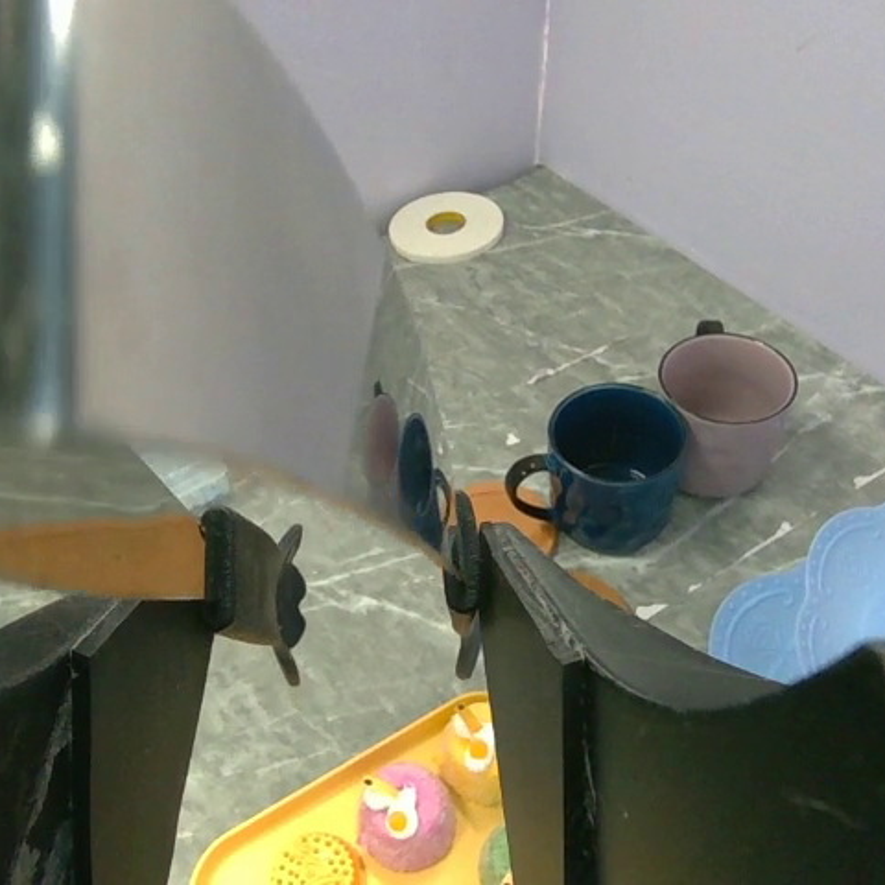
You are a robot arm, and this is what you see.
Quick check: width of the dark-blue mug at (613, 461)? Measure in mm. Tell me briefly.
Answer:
A grasp on the dark-blue mug at (613, 461) requires a jaw opening of about 92 mm.
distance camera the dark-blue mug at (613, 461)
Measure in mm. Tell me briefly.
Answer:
The range from the camera to the dark-blue mug at (613, 461) is 595 mm.
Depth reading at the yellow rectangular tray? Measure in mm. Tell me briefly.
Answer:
In camera coordinates, the yellow rectangular tray has a depth of 468 mm.
